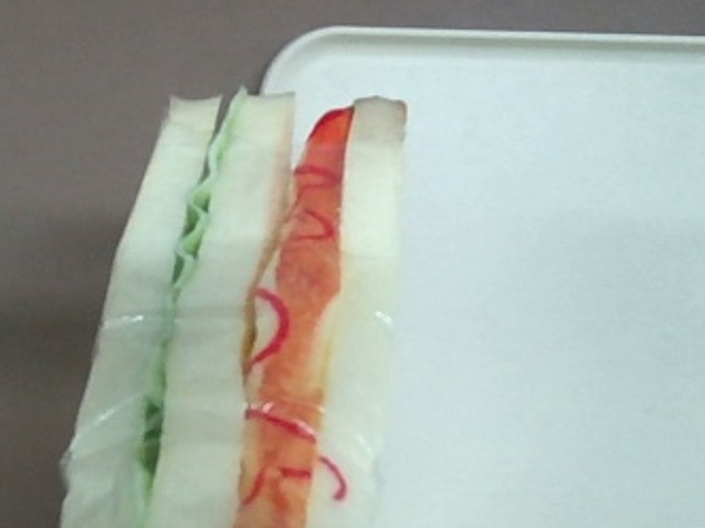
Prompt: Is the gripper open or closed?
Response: Can't tell, no gripper is visible

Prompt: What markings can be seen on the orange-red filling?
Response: It has thin, curved red strands scattered along it.

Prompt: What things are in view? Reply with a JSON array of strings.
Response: ["sandwich", "white tray", "grey-brown surface"]

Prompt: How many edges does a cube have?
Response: 12 edges

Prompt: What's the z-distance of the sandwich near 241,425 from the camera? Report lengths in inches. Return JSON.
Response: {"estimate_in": 4.7}

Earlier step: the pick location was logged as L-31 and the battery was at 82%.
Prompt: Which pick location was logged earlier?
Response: L-31

